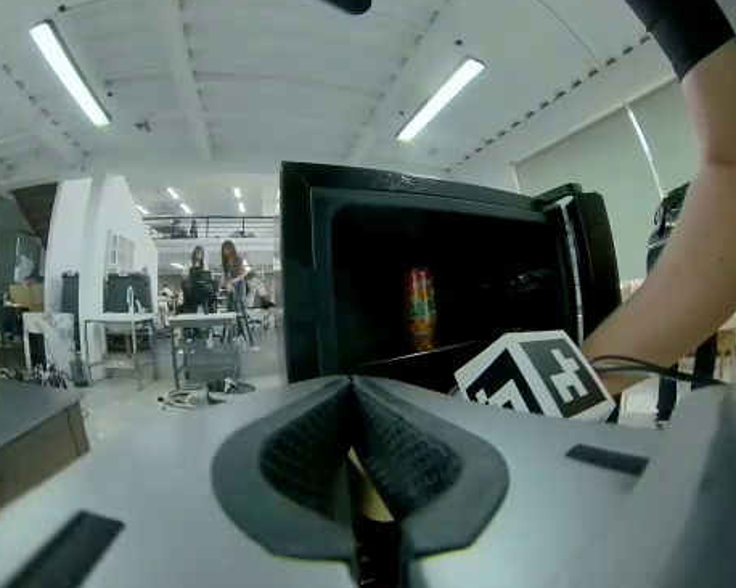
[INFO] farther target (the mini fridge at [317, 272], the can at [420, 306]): can
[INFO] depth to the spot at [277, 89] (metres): 2.1
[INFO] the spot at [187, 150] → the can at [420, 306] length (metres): 4.1
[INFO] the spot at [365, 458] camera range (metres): 0.1
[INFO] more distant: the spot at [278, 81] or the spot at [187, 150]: spot at [187, 150]
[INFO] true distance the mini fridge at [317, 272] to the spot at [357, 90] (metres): 3.2
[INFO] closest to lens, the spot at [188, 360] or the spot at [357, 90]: spot at [357, 90]
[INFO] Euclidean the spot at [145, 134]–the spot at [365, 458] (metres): 4.2
